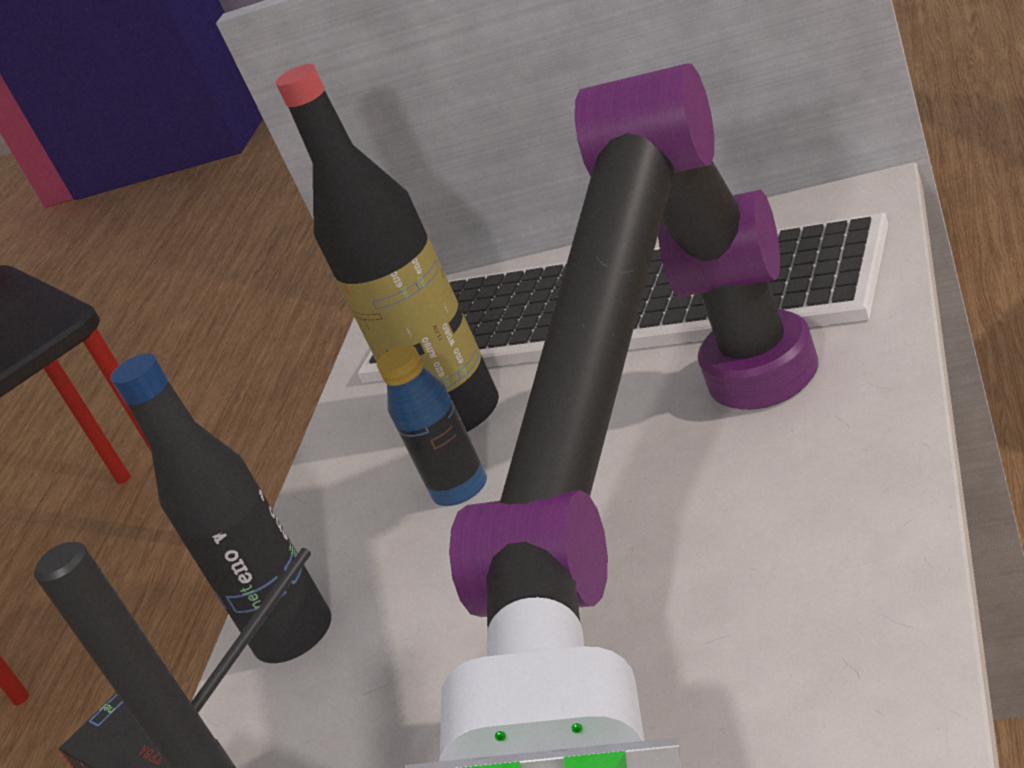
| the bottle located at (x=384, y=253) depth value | 3.6 feet |
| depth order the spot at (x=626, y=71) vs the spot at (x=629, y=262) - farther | The spot at (x=626, y=71) |
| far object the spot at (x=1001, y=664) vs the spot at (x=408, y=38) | The spot at (x=1001, y=664) |
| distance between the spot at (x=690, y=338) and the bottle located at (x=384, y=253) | 0.8 feet |
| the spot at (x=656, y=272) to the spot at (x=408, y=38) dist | 0.9 feet |
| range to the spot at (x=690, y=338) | 3.8 feet |
